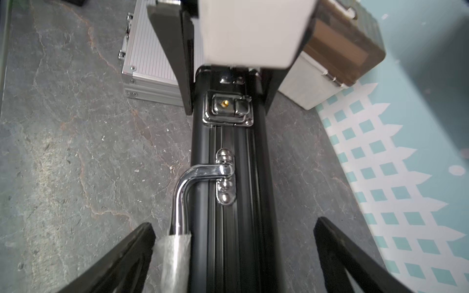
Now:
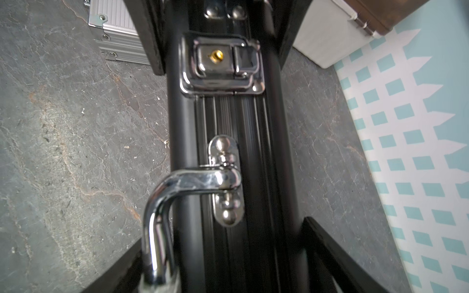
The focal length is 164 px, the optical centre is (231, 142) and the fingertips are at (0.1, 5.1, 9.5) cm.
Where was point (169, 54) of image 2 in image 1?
[196, 101]
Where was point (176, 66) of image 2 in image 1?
[200, 108]
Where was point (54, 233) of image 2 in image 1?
[61, 250]
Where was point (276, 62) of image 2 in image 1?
[262, 108]
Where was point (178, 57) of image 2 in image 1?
[202, 103]
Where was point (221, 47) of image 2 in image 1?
[228, 99]
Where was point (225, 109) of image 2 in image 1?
[228, 134]
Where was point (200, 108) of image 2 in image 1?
[213, 132]
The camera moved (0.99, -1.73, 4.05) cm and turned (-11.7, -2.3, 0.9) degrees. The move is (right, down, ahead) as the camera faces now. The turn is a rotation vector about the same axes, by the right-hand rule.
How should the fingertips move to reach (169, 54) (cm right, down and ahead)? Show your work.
Match in image 1: (196, 101)
Lens distortion: small
Corrected for the turn = (196, 101) rotated by (11.7, 2.3, -0.9) degrees = (200, 64)
Disparity in x = 200 − 169 = 31 px
Pixels from centre = 200 − 231 = -31 px
Depth = (focal length × move right − pixels from centre × move ahead) / disparity = (164 × 0.99 − (-31) × 4.05) / 31 = (162.36 − (-125.55)) / 31 = 287.91 / 31 = 9.3 cm
Right of the camera ≈ -3.5 cm
Down from the camera ≈ -4.6 cm
From the fingertips = (right, down, depth) − fingertips = (-3.5, -4.6, 9.3) − (0.1, 5.1, 9.5) = (-3.6, -9.7, -0.2) cm
Between the fingers? no
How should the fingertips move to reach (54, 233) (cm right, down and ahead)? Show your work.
Match in image 1: (61, 250)
Lens distortion: small
Corrected for the turn = (61, 250) rotated by (11.7, 2.3, -0.9) degrees = (91, 206)
Disparity in x = 91 − 54 = 37 px
Pixels from centre = 91 − 231 = -140 px
Depth = (focal length × move right − pixels from centre × move ahead) / disparity = (164 × 0.99 − (-140) × 4.05) / 37 = (162.36 − (-567)) / 37 = 729.36 / 37 = 19.7 cm
Right of the camera ≈ -21.3 cm
Down from the camera ≈ 10.2 cm
From the fingertips = (right, down, depth) − fingertips = (-21.3, 10.2, 19.7) − (0.1, 5.1, 9.5) = (-21.4, 5.1, 10.2) cm
Between the fingers? no
